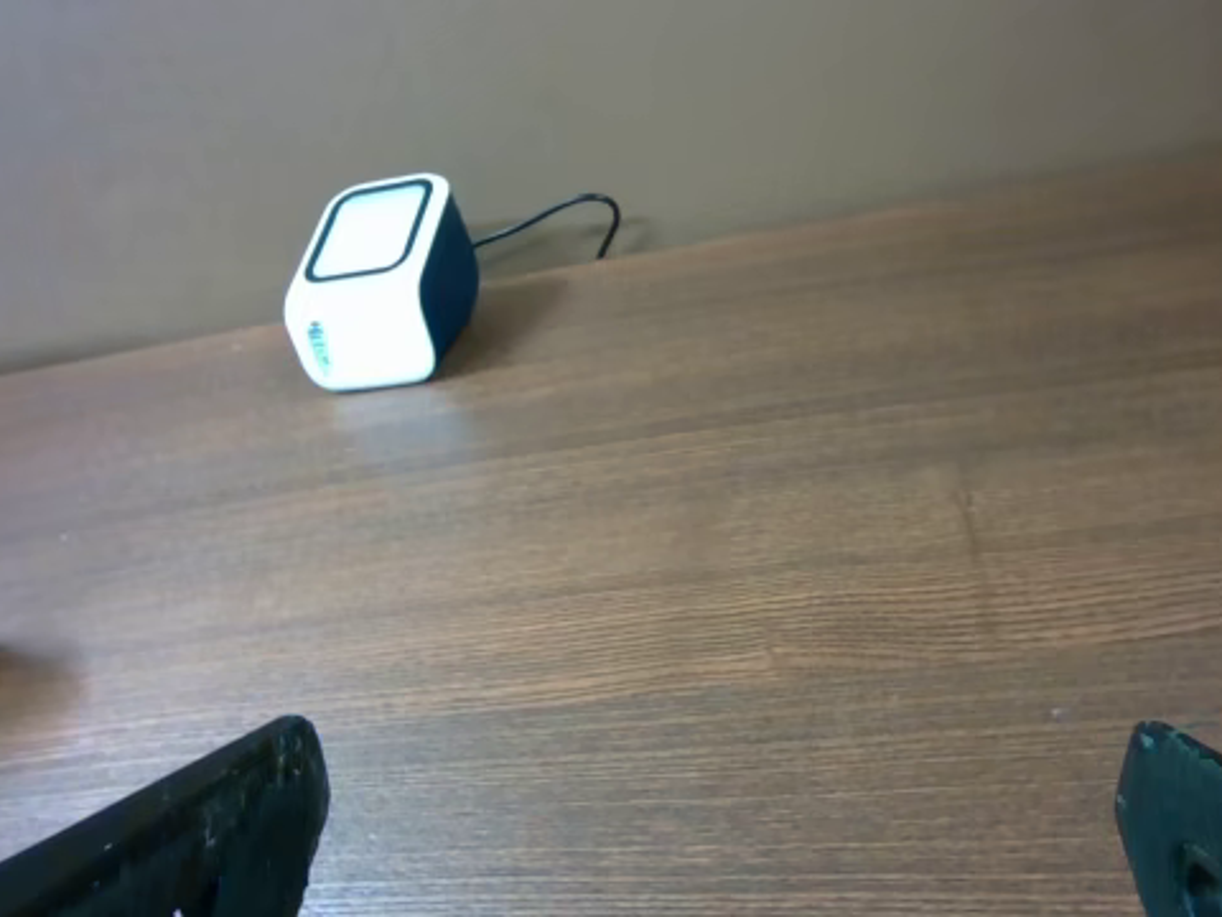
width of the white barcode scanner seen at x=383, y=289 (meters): 0.114
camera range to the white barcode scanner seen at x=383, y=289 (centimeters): 46.8
